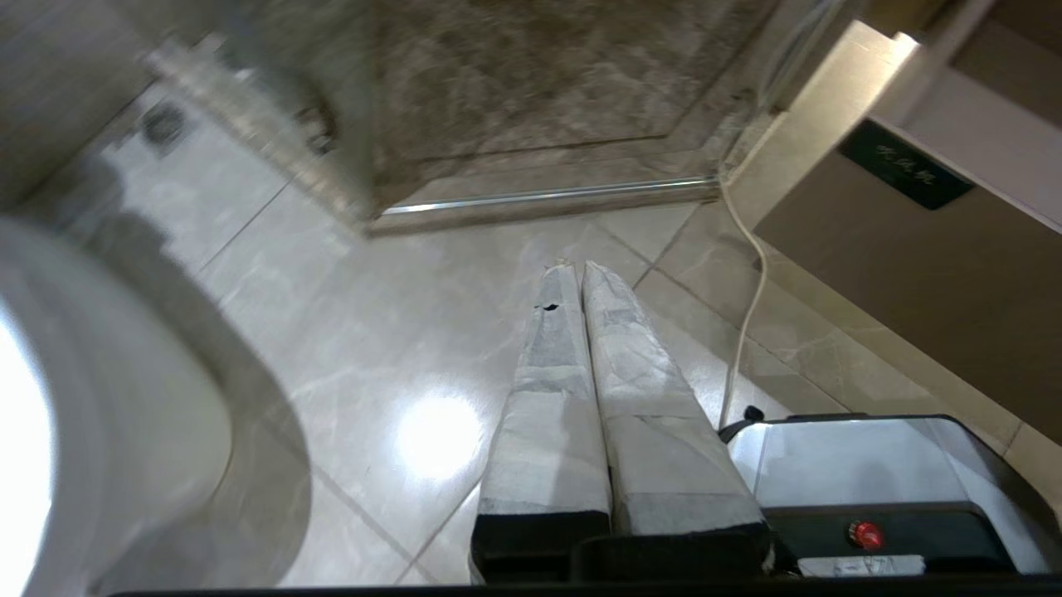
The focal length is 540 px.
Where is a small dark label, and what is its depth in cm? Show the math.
Location: (903, 174)
Edge pixels: (850, 133), (954, 199)
Apparent size = sqrt((954 - 850)^2 + (199 - 133)^2) = 123 px
True size: about 10.0 cm
Depth = focal length * true size / apparent size = 540 * 10.0 / 123 = 43.9 cm
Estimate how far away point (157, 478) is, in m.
0.650
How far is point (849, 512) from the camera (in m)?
0.576
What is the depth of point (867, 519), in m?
0.573
